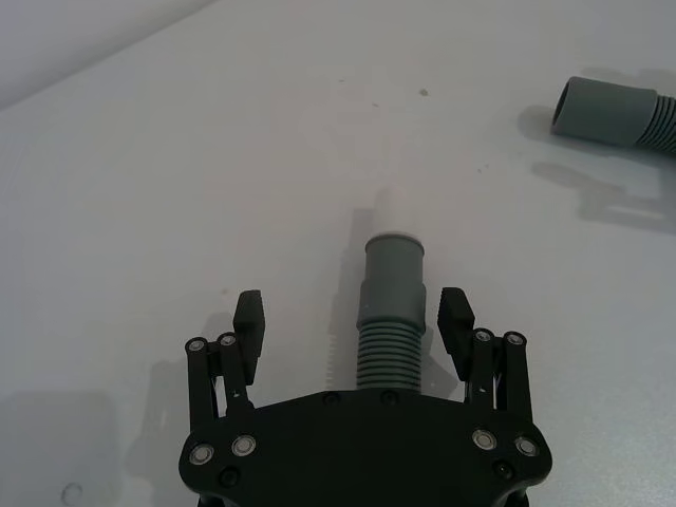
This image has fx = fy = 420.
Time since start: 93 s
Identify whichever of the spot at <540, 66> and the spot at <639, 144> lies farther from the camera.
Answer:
the spot at <540, 66>
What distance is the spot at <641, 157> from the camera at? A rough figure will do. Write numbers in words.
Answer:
twenty-three centimetres
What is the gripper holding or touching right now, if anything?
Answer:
Nothing, as far as can be seen
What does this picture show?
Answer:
A black two-fingered gripper is open above a pale surface, with a grey ribbed hose end between its fingers and another similar hose end at the upper right.
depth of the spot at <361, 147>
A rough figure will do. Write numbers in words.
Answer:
twenty-two centimetres
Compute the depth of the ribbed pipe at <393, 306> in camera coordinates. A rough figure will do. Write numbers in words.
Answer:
fifteen centimetres
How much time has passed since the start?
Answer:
93 seconds have passed since the start.
